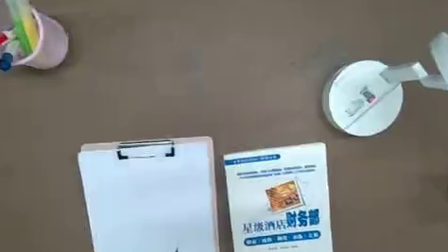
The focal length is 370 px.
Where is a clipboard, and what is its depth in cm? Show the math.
Location: (150, 199)
Edge pixels: (91, 228), (217, 220)
Span in pixels = sqrt((217 - 91)^2 + (228 - 220)^2) = 126 px
Physical span: about 22.1 cm
Distance = focal length * physical span / span in pixels = 370 * 22.1 / 126 = 64.9 cm
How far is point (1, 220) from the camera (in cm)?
64.3
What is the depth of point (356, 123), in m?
0.575
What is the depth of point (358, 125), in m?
0.575
